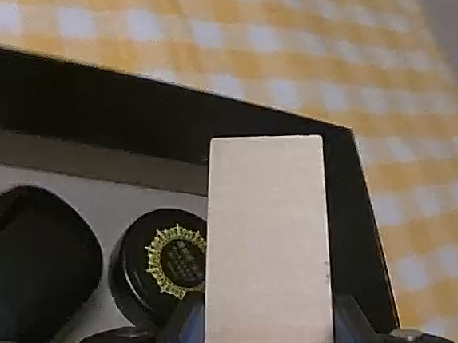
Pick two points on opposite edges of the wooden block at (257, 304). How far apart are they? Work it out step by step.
Physical size ≈ 3.1 cm
Opposite edges: (205, 304), (332, 304)
Size in pixels = 332 − 205 = 127 px
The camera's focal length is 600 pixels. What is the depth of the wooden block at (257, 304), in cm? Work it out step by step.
Distance = focal length × physical size / size in pixels = 600 × 3.1 / 127 = 14.6 cm
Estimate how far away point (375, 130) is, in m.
0.367
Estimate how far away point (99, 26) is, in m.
0.283
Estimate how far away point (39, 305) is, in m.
0.177
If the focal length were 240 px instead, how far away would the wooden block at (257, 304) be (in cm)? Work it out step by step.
Distance = focal length × physical size / size in pixels = 240 × 3.1 / 127 = 5.9 cm
